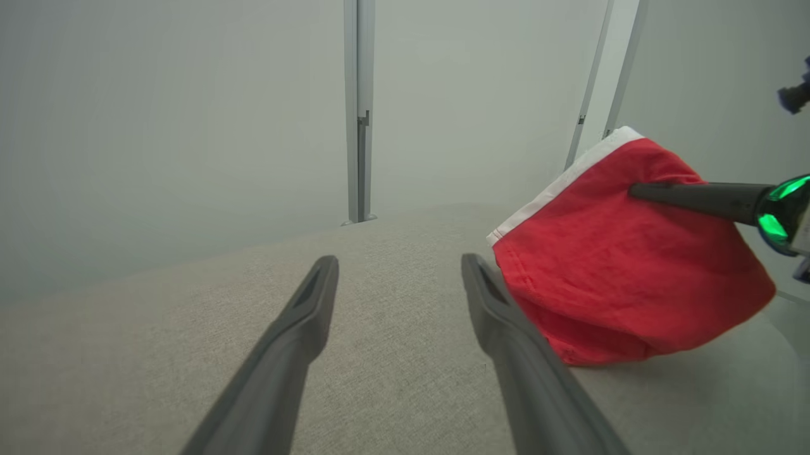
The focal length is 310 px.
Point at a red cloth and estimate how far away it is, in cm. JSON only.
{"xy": [636, 277], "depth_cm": 21.4}
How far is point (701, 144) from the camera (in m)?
1.022
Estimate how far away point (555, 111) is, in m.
1.078
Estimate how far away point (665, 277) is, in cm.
20.7
